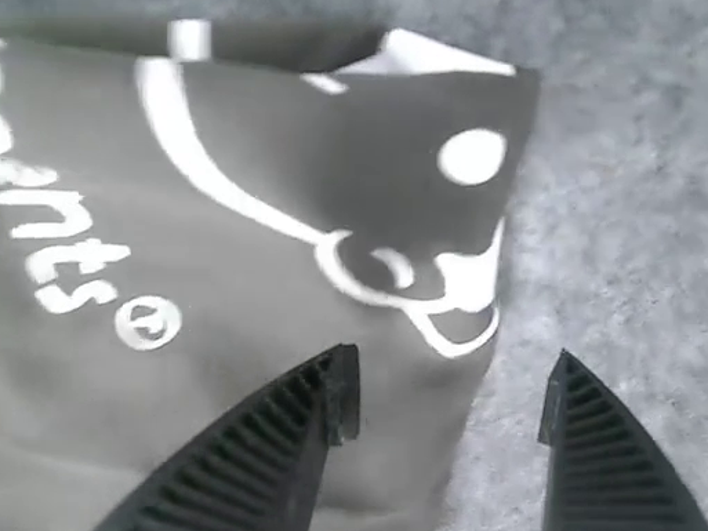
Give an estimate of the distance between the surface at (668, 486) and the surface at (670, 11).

8.3cm

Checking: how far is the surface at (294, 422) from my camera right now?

10.9cm

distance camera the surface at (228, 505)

9.0cm

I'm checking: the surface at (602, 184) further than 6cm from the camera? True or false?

True

